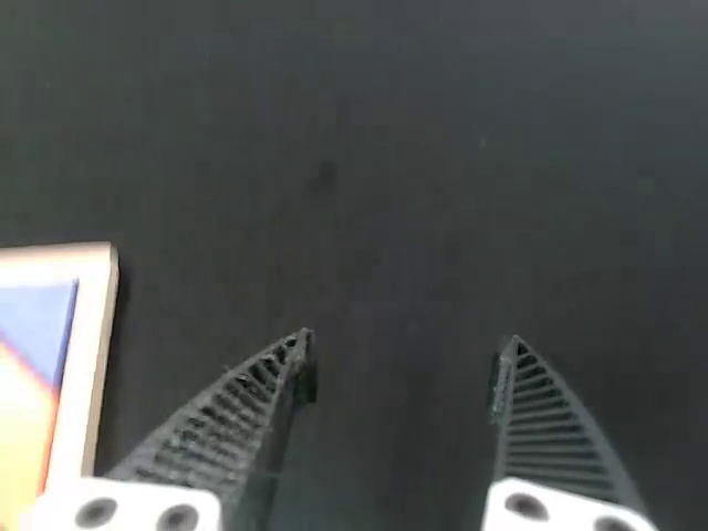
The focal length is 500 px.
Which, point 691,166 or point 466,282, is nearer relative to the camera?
point 466,282

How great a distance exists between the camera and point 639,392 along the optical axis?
0.588 feet

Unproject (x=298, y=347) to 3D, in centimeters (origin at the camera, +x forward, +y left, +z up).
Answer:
(12.2, 1.2, -2.2)

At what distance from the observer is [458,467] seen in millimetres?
166

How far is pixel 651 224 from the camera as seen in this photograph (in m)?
0.213

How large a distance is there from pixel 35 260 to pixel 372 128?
5.98 inches

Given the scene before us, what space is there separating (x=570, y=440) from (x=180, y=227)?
16.6cm

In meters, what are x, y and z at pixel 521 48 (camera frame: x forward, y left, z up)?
(0.264, -0.091, 0.110)

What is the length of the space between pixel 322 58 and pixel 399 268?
12.6 centimetres

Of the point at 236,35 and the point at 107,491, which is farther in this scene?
the point at 236,35

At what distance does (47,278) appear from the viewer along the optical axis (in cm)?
19.1

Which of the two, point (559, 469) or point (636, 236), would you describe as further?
point (636, 236)

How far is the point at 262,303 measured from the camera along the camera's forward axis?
0.192m

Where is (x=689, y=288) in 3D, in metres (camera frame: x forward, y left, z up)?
(0.199, -0.135, -0.012)

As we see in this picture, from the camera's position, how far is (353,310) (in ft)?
0.628

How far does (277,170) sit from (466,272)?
0.305 ft

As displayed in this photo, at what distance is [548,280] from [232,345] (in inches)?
4.90

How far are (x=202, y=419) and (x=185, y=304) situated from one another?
0.345ft

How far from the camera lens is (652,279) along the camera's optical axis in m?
0.201

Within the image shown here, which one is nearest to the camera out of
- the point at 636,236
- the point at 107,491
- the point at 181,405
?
the point at 107,491

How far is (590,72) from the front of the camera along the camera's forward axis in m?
0.257

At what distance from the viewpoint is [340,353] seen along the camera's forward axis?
18.3 centimetres

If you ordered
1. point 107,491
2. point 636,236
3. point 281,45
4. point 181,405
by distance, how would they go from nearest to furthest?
point 107,491, point 181,405, point 636,236, point 281,45
